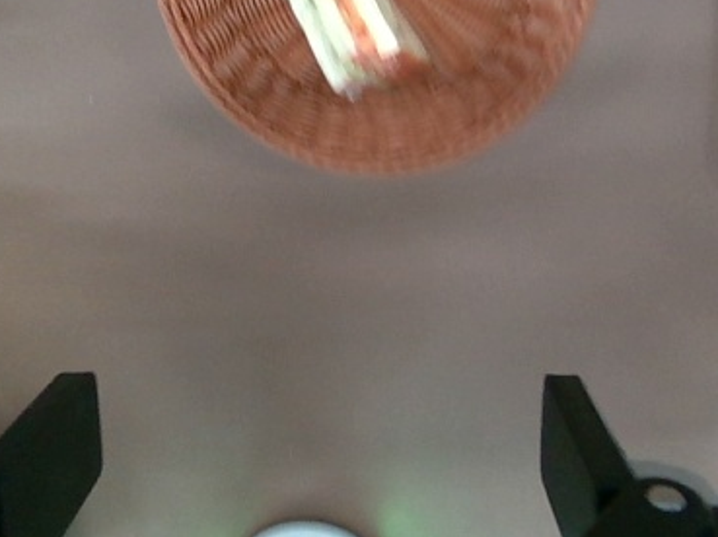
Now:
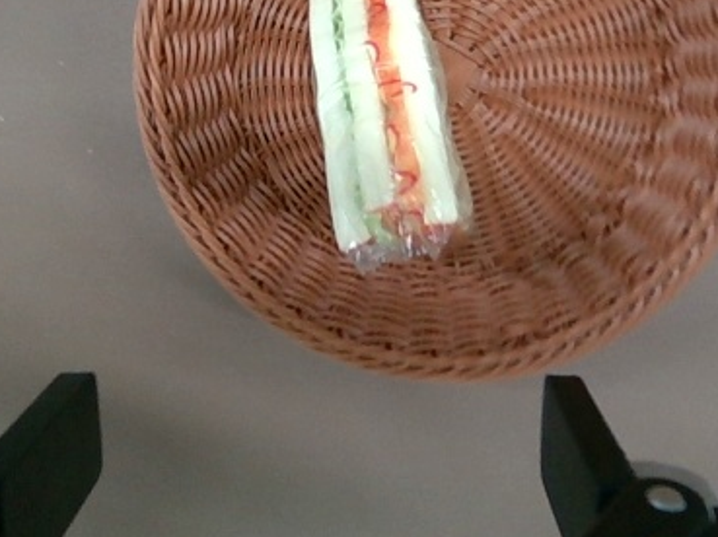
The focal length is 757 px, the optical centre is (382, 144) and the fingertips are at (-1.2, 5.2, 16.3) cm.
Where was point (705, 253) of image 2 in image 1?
[585, 18]
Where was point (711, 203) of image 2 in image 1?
out of view
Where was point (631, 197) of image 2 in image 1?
out of view
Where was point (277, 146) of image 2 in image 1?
[282, 51]
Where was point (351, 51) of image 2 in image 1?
out of view
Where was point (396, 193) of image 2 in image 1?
[356, 45]
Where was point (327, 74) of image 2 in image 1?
out of view
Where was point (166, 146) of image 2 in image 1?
[209, 76]
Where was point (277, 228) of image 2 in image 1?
[301, 106]
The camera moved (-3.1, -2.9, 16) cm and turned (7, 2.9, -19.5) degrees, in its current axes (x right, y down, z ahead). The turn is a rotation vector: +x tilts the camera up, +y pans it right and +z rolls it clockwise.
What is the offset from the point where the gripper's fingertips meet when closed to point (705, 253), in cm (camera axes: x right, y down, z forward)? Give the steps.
In image 1: (585, 18)
Lens distortion: small
Corrected for the turn = (585, 18) rotated by (-7, -2.9, 19.5) degrees = (558, 178)
Disparity in x = 558 - 705 = -147 px
Pixels from centre = 558 - 382 = 176 px
Depth = (focal length · move right - pixels from centre · move ahead) / disparity = (757 · (-3.1) - 176 · 16) / (-147) = (-2346.7 - 2816) / (-147) = -5162.7 / (-147) = 35.1 cm
Right of the camera = (x - centre x) · depth / focal length = (705 - 382) · 35.1 / 757 = 15.0 cm
Down from the camera = (y - centre y) · depth / focal length = (253 - 144) · 35.1 / 757 = 5.1 cm
Offset = (right, down, depth) - fingertips = (15.0, 5.1, 35.1) - (-1.2, 5.2, 16.3) = (16.2, -0.1, 18.8) cm
Between the fingers? no
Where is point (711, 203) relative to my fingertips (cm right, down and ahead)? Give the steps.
In image 1: out of view, so can't triangulate
Estimated depth ≈ 34.2 cm
Right of the camera = (x - centre x) · depth / focal length = (711 - 382) · 34.2 / 757 = 14.9 cm
Down from the camera = (y - centre y) · depth / focal length = (203 - 144) · 34.2 / 757 = 2.7 cm
Offset = (right, down, depth) - fingertips = (14.9, 2.7, 34.2) - (-1.2, 5.2, 16.3) = (16.1, -2.5, 17.9) cm
Between the fingers? no
